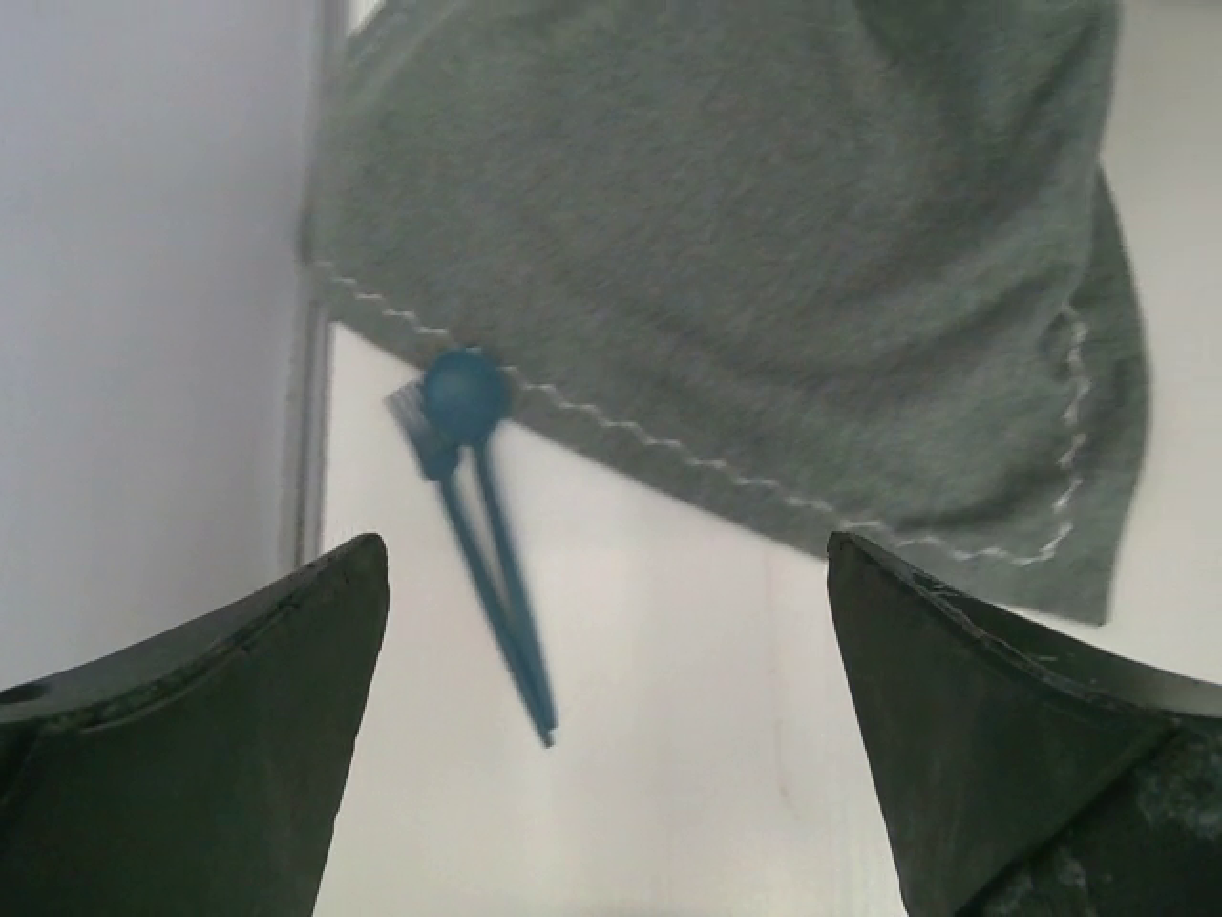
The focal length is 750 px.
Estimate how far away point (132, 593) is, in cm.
35.1
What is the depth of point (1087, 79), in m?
0.30
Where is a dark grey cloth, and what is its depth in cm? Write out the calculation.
Pixel: (783, 253)
Edge pixels: (335, 311), (1137, 311)
Span in pixels = 1137 - 335 = 802 px
Physical span: about 36.7 cm
Depth = focal length * physical span / span in pixels = 750 * 36.7 / 802 = 34.3 cm
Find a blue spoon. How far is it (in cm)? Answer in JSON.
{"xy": [464, 390], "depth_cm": 34.2}
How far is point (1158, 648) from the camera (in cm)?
25.5
